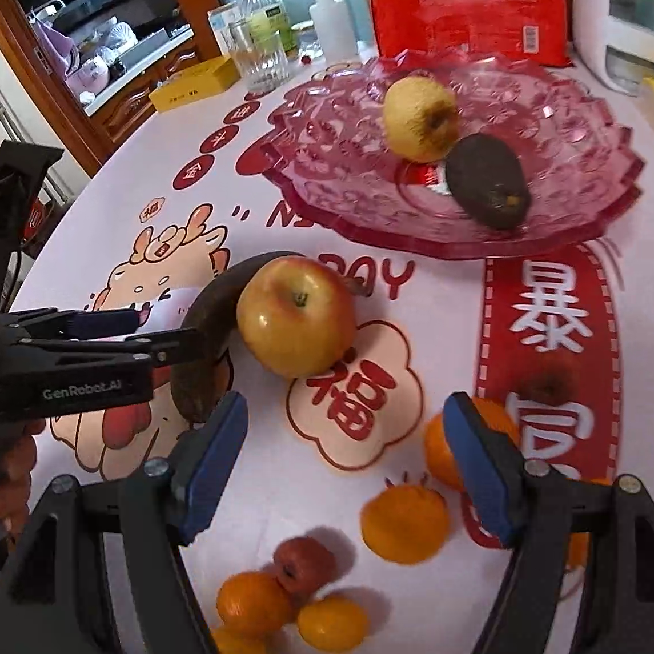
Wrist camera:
Looking at the red-yellow apple @ 294,312, how wide is it in centimetres? Answer: 6.3
How much distance separates the camera from the tissue box @ 212,77 in centimetres? Answer: 48.1
